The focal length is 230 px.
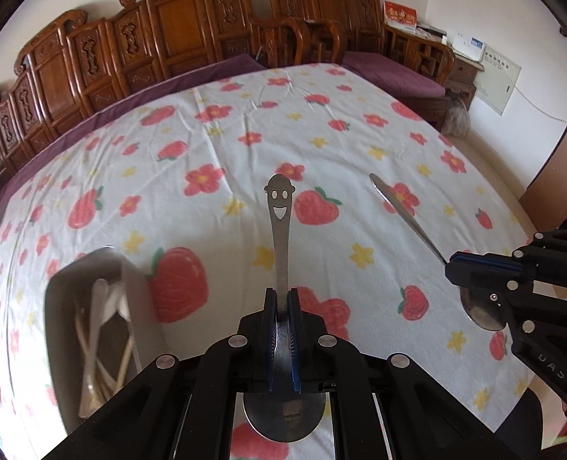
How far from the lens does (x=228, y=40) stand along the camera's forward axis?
0.828 meters

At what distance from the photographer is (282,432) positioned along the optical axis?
8.3 cm

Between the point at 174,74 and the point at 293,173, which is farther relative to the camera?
the point at 174,74

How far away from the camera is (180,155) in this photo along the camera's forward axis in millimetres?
311

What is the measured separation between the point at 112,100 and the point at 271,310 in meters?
1.276

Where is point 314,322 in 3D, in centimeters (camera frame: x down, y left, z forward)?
(3.9, -1.3, 9.3)

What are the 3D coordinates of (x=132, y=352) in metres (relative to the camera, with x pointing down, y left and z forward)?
(0.113, 0.141, 0.162)

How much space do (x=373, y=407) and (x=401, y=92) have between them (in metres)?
0.983

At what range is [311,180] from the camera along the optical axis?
274mm

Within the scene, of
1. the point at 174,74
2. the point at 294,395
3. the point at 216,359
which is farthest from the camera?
the point at 174,74

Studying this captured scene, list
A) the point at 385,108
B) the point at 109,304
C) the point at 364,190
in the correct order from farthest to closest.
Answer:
the point at 385,108 → the point at 364,190 → the point at 109,304

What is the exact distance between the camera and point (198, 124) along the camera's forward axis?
1.168 feet

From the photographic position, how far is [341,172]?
0.282 meters

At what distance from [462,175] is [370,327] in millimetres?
299

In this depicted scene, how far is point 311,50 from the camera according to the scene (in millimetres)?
555

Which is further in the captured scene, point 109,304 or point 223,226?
point 223,226

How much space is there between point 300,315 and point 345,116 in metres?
0.369

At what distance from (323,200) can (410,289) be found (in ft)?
0.438

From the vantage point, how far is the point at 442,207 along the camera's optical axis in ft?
0.832

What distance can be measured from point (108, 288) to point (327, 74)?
610mm

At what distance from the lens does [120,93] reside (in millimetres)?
788

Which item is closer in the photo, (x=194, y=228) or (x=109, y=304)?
(x=109, y=304)

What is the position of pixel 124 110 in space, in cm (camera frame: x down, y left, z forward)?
(-49.1, 64.0, 69.2)
